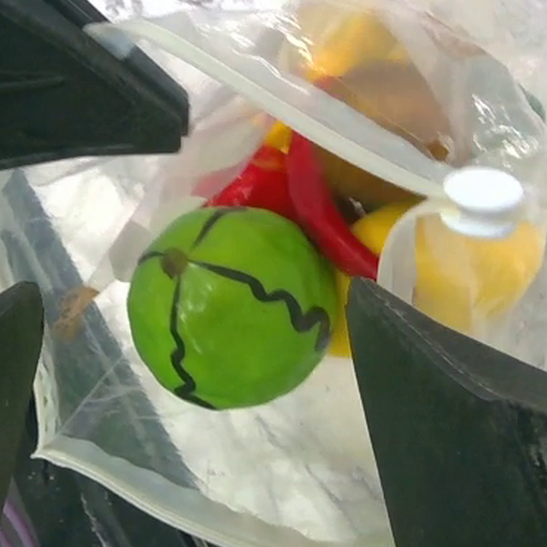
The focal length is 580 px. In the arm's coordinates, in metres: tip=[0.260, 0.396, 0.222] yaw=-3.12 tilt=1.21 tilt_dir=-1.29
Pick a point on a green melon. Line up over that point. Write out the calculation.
Green melon: pixel (231, 296)
Spot straight below the gripper: (297, 308)
Offset right in the image ~ -0.016 m
Offset up in the image ~ 0.004 m
Image right, in the arm's axes = (cos(yaw), sin(yaw)) = (cos(-3.12), sin(-3.12)) = (-1.000, -0.022)
Image up, in the arm's axes = (-sin(yaw), cos(yaw)) = (0.022, -1.000)
Move = offset right * image right + offset up * image up = -0.016 * (-1.000, -0.022) + 0.004 * (0.022, -1.000) = (0.016, -0.004) m
Target = tip + move = (0.260, 0.396) + (0.016, -0.004) = (0.276, 0.392) m
Length of the move = sqrt(0.016**2 + (-0.004)**2) = 0.016 m
Lined up before moving (within 0.02 m)? 0.016 < 0.02, so yes
